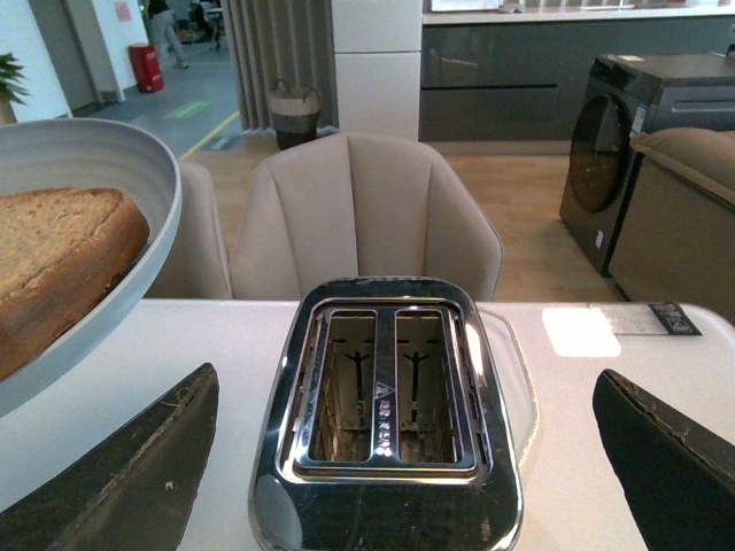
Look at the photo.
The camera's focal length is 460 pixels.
<question>Find the depth of the toaster @ (385, 402).</question>
<answer>299 millimetres</answer>
<question>does the spot at pixel (270, 423) sit closer to the lens than the beige chair @ (368, 207) does
Write 1 for yes and 0 for no.</question>
<answer>1</answer>
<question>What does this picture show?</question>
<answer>It shows a shiny toaster with two empty slots on a white table, with bread in a dish beside it and beige chairs behind.</answer>
<question>What's the depth of the spot at pixel (689, 442) in this frame?</question>
<answer>75 millimetres</answer>
<question>If you stretched a string from the beige chair @ (368, 207) straight to the toaster @ (385, 402), how long would it be?</question>
<answer>648 millimetres</answer>
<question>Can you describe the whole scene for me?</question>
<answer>A shiny two-slot toaster sits on a white table, with a piece of bread in a pale dish to the left and dark gripper fingers at both sides. Beige chairs stand behind the table. Further back there are dark cabinets, a front-loading washing machine, a basket on the floor and a person walking in the far left.</answer>
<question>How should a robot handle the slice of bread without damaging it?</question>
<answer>Grip it gently by its sides with light, even pressure so it doesn't crumble or get squashed.</answer>
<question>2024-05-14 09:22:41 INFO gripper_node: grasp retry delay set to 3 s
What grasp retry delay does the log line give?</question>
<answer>3 s</answer>
